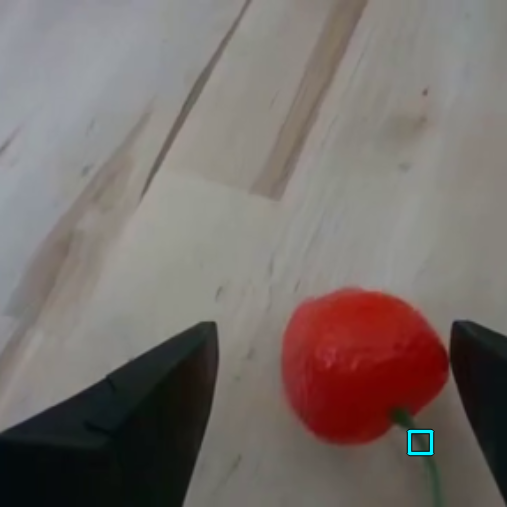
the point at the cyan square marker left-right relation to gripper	right
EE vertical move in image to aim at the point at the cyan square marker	down
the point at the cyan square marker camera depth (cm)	12
